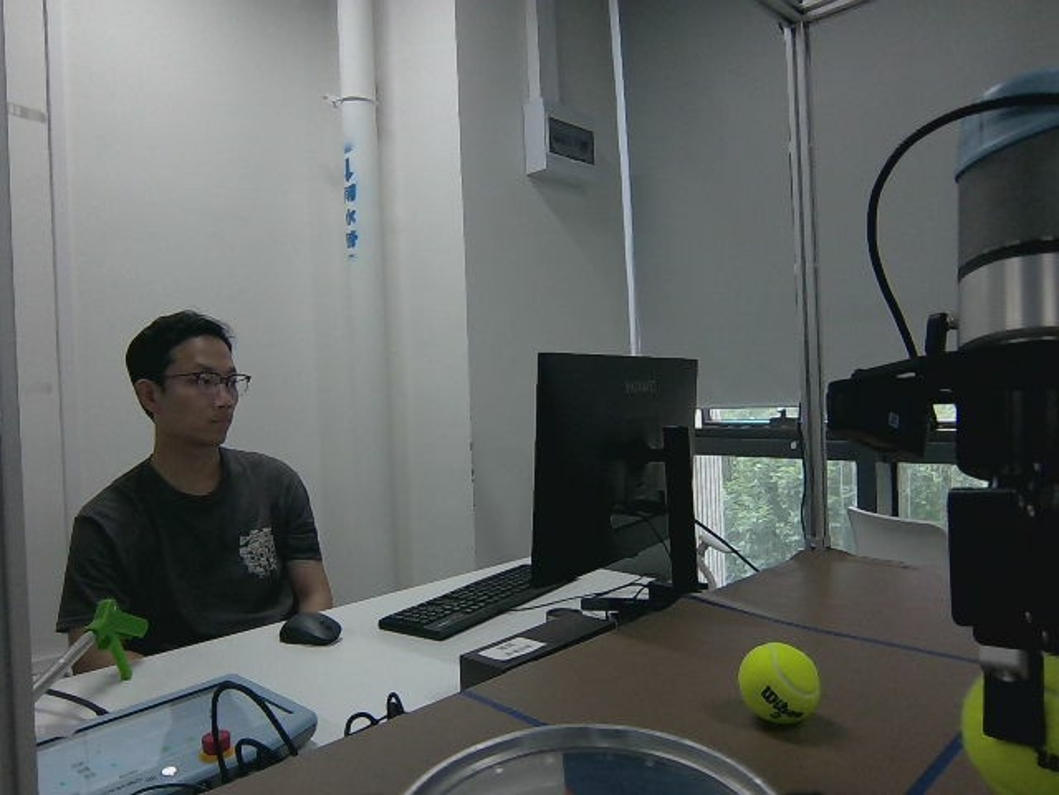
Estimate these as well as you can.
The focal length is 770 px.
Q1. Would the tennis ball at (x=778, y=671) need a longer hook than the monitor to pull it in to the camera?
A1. No.

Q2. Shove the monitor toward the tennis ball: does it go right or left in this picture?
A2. Right.

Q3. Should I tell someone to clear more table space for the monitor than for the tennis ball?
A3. Yes.

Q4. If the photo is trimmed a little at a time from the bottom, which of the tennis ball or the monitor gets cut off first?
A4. The tennis ball.

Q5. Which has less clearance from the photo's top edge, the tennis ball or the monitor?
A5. The monitor.

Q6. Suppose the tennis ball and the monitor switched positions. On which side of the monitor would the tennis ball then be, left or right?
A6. Left.

